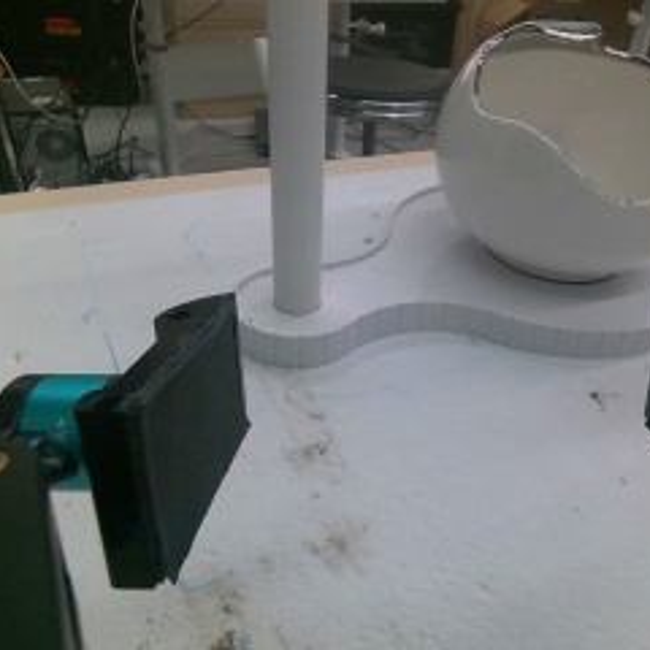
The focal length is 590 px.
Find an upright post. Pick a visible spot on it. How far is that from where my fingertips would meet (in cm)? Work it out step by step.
Where the fingertips would meet: pixel (449, 358), depth ≈ 11.2 cm
Upright post: pixel (296, 150), depth ≈ 21.0 cm
Ahead = object depth - fingertip depth = 21.0 - 11.2 = 9.8 cm
Right of the fingertips ≈ -4.5 cm
Down from the fingertips ≈ -6.9 cm
Distance = √(ahead² + right² + down²) = √(9.8² + (-4.5)² + (-6.9)²) = 12.8 cm
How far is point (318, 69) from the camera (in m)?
0.20
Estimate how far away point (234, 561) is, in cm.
16.3
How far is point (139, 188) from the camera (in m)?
0.37
